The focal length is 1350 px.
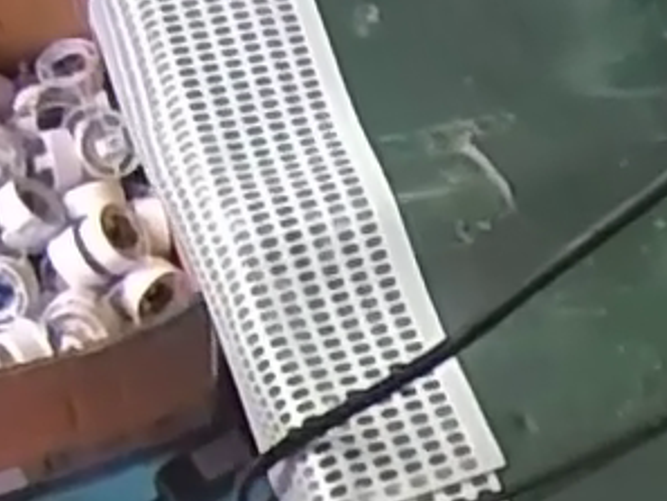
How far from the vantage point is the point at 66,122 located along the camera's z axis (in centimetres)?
110.8

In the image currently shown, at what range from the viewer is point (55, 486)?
1138 mm

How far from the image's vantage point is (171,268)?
1.084 metres

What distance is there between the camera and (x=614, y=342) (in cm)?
42.6

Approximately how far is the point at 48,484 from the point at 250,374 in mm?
726

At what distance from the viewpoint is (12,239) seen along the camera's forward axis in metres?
1.073

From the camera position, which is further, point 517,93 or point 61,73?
point 61,73

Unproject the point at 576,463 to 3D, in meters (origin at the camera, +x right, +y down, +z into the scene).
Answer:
(0.072, 0.063, 0.400)

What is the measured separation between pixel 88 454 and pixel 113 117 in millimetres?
271

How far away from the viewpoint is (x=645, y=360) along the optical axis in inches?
16.67

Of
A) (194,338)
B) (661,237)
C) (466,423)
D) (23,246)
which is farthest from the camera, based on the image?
(23,246)

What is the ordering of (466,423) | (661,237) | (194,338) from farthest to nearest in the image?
1. (194,338)
2. (661,237)
3. (466,423)

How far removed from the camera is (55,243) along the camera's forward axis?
1067mm

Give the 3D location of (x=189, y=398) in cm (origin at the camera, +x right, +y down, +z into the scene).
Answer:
(-11.6, 12.0, 108.3)

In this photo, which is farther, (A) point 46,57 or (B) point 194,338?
(A) point 46,57

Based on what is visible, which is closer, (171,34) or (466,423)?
(466,423)

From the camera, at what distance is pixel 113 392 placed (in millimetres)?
973

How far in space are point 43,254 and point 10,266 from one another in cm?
3.3

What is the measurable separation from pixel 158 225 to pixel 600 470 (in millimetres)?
754

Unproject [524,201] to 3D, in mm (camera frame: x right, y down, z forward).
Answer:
(62, -16, 440)

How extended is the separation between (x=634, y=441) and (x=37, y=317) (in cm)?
69.2

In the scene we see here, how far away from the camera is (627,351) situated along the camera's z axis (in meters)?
0.425

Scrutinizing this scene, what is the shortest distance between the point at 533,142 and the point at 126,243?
2.184 ft
